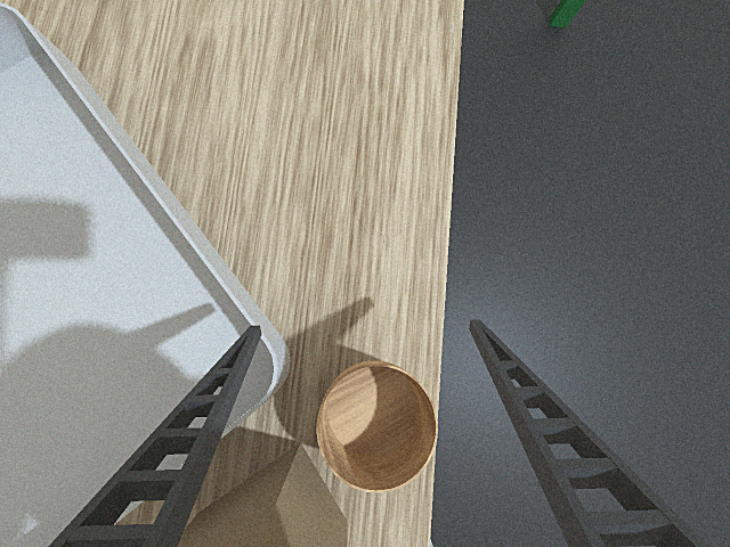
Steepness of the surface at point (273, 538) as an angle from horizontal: 90 degrees
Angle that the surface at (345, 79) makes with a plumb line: 90 degrees
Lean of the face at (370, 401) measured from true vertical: 90 degrees
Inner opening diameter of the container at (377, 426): 6 cm
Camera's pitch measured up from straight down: 9 degrees
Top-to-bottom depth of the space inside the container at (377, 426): 3 cm
